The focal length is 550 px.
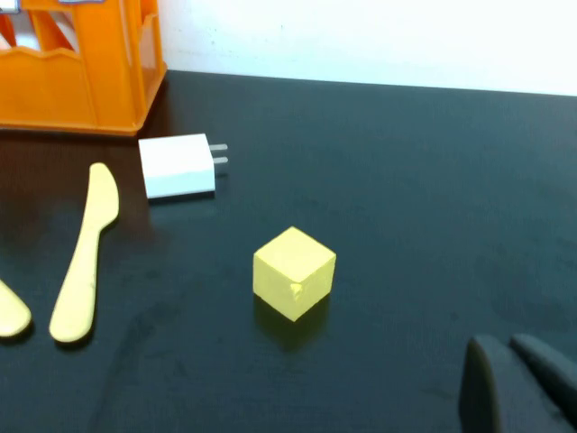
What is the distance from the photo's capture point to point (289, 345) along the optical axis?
32.2 cm

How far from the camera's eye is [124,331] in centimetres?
32.2

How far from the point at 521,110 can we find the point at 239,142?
0.954 feet

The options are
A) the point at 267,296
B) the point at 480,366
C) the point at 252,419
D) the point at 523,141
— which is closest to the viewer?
the point at 480,366

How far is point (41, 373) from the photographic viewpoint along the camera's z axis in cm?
29.8

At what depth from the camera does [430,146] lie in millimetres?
494

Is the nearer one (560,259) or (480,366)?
(480,366)

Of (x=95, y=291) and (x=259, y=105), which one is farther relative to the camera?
(x=259, y=105)

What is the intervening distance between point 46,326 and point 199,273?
0.10m

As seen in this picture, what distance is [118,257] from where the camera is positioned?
0.37 m

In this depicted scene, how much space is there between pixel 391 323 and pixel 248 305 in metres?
0.09

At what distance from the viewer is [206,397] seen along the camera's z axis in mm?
293

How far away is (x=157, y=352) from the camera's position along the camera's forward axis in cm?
31.2

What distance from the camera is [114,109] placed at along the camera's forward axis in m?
0.46

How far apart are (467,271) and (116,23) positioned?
12.30 inches

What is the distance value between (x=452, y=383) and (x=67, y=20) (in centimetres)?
37.0

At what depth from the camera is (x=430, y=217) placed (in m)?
0.42

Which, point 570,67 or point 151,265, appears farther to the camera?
point 570,67

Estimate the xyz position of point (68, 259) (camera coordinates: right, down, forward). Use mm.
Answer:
(-144, 20, 364)

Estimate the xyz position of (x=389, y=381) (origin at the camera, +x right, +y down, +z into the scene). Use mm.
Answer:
(57, 85, 307)

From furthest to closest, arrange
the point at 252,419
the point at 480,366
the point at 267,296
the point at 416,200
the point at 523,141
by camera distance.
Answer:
the point at 523,141 > the point at 416,200 > the point at 267,296 > the point at 252,419 > the point at 480,366

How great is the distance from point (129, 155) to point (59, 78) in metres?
0.08

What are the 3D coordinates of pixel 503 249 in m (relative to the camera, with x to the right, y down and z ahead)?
(0.156, 0.015, 0.395)
